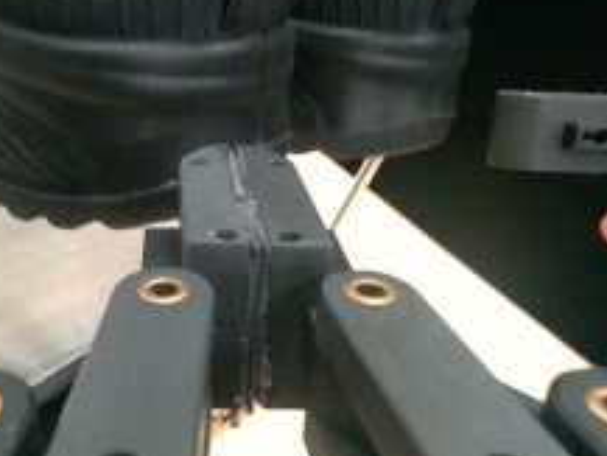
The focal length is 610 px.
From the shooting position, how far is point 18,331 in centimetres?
33.0

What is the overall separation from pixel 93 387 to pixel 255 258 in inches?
1.35

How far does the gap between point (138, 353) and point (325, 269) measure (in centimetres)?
3.4

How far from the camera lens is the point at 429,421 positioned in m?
0.058

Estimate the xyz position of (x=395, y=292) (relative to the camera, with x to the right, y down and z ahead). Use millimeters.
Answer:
(11, 8, 79)

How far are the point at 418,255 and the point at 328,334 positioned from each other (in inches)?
19.62

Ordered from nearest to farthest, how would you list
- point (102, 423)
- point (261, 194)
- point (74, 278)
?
point (102, 423), point (261, 194), point (74, 278)

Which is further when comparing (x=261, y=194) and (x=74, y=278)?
(x=74, y=278)

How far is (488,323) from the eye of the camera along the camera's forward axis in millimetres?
533

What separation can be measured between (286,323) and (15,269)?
32.4cm

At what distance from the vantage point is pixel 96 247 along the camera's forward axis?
40.4cm

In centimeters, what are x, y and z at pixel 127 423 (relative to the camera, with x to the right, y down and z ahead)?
(-1.6, 1.7, 5.3)

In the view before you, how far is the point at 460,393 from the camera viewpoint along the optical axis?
0.062 m

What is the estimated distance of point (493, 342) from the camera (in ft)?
1.694

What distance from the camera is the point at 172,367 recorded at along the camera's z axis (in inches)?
2.37

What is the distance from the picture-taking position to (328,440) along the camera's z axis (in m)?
0.085

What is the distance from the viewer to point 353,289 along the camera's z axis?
79mm

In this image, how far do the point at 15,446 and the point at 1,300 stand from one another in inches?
12.93

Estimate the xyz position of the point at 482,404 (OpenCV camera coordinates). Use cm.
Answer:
(1.6, 1.6, 6.1)

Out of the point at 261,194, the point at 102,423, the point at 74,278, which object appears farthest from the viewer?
the point at 74,278

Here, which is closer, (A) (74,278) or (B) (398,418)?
(B) (398,418)

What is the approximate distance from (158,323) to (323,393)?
3.0 cm
